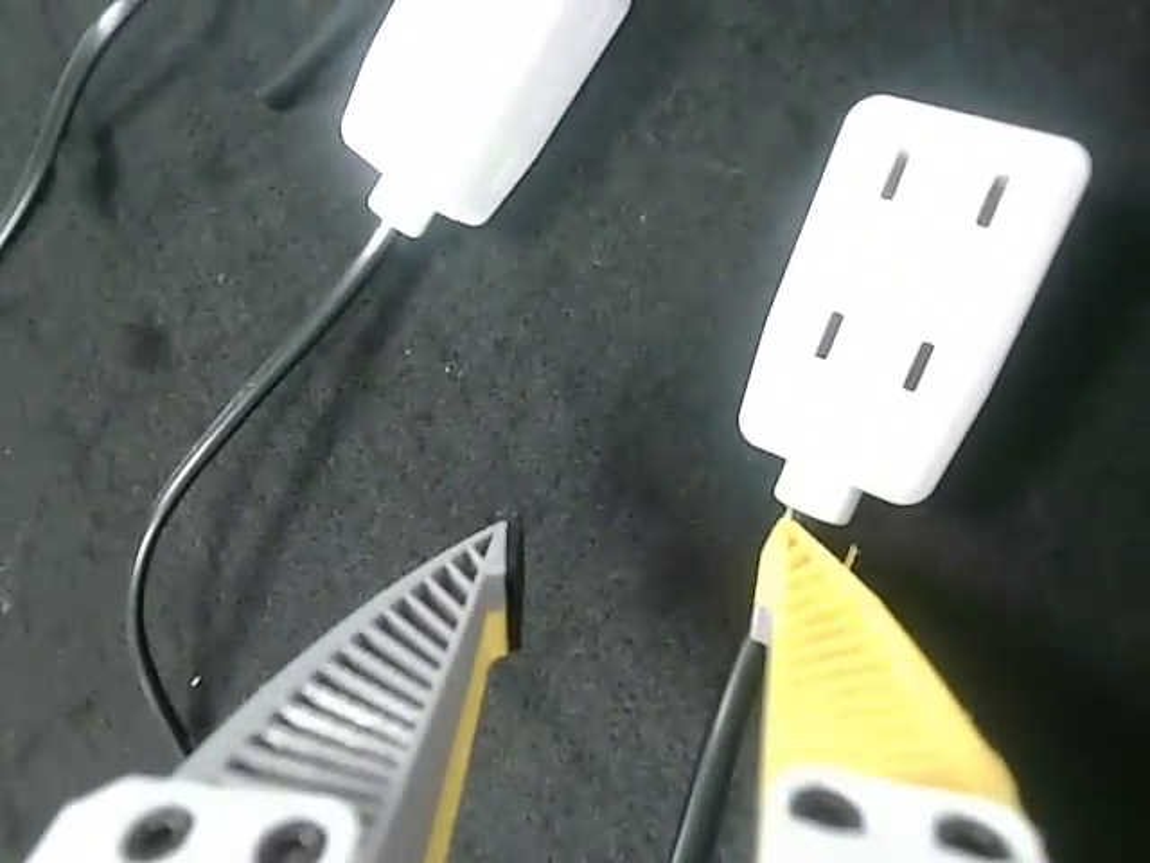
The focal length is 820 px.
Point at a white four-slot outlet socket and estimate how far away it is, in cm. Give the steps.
Pixel: (911, 297)
Opposite edges: (822, 519), (978, 117)
Span in pixels = √((978 − 822)² + (519 − 117)²) = 431 px
True span ≈ 5.6 cm
Distance from the camera = focal length × true span ÷ span in pixels = 820 × 5.6 ÷ 431 = 10.7 cm
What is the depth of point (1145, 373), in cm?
11.4
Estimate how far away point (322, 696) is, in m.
0.091
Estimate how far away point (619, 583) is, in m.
0.143
